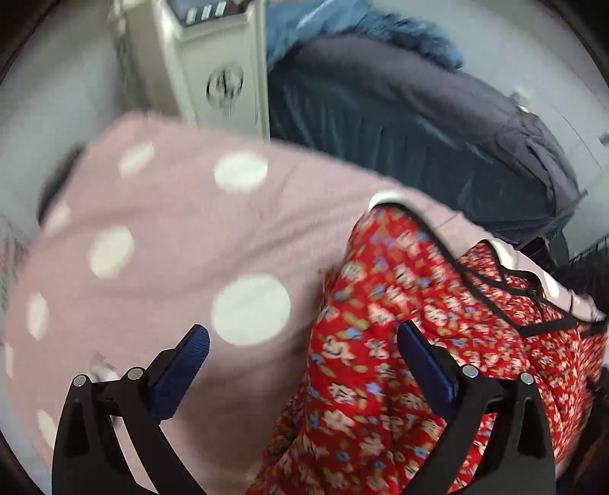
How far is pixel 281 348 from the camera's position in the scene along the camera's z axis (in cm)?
20.3

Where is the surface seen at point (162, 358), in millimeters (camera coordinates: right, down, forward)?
(-59, 43, 78)

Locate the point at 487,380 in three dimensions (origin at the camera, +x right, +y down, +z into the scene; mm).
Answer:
(64, 44, 54)

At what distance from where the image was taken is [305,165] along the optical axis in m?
0.304

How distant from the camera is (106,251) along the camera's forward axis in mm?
226

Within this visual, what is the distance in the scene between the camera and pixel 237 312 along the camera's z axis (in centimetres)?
21.5

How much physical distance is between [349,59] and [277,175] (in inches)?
25.89

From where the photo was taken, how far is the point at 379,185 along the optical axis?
0.989ft

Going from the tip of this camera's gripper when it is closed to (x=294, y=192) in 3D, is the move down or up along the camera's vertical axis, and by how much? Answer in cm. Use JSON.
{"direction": "up", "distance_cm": 11.3}

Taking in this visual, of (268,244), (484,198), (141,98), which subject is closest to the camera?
(268,244)

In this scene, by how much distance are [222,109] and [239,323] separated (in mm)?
697

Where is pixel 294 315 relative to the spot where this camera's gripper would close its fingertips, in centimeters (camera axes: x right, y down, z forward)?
(-0.9, 2.2, 8.7)

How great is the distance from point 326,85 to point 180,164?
0.694 metres

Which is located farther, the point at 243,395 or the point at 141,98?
the point at 141,98

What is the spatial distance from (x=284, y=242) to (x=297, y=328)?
0.092 metres

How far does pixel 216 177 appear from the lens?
284 mm

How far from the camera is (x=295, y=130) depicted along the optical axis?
0.964 meters

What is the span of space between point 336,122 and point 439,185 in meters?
0.453

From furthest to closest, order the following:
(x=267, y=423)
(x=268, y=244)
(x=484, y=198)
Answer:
(x=484, y=198) > (x=268, y=244) > (x=267, y=423)

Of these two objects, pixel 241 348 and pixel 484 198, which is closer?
pixel 241 348

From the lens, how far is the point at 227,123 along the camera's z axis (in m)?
0.673

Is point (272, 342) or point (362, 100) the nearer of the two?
point (272, 342)

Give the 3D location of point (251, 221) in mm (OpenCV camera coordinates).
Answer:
(-60, -39, 259)

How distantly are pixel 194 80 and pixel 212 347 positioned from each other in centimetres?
66.6

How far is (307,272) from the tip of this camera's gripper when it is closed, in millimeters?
108

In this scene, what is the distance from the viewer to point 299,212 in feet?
0.882

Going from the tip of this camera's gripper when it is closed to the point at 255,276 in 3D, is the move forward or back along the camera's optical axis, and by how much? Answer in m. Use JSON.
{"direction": "forward", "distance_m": 0.101}
